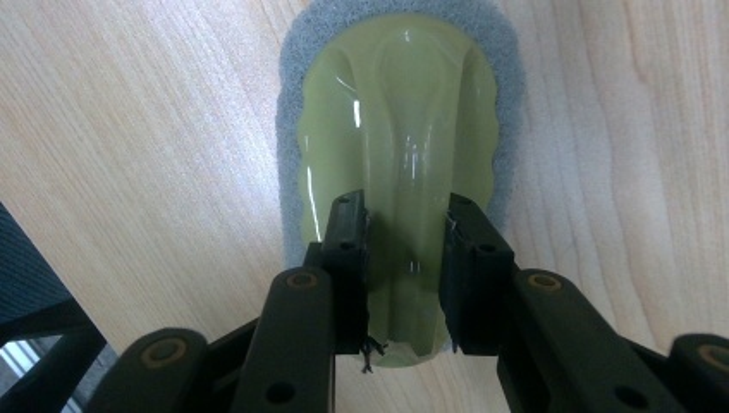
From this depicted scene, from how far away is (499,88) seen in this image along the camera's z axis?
14.1cm

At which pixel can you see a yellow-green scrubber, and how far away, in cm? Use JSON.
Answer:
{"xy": [399, 110], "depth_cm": 8.5}

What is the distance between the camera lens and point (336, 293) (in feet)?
0.25

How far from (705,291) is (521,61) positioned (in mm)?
140

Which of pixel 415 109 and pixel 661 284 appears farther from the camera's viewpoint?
pixel 661 284

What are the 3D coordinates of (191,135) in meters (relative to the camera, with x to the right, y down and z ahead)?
(-0.068, -0.028, 0.147)

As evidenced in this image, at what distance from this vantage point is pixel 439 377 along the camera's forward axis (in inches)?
7.40

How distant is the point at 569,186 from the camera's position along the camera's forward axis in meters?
0.15

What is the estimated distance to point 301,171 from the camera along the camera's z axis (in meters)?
0.11

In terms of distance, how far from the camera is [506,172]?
0.15 m

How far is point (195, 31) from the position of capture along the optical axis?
13.4 cm

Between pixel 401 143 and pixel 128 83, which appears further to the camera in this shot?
pixel 128 83

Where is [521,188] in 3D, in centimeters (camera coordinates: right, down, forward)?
(6.5, -0.7, 15.5)

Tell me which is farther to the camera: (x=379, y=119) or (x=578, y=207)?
(x=578, y=207)

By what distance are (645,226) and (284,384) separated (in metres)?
0.17

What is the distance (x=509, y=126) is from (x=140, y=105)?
14.4 centimetres

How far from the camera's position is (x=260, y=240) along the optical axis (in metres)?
0.16

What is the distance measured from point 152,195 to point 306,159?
0.292ft
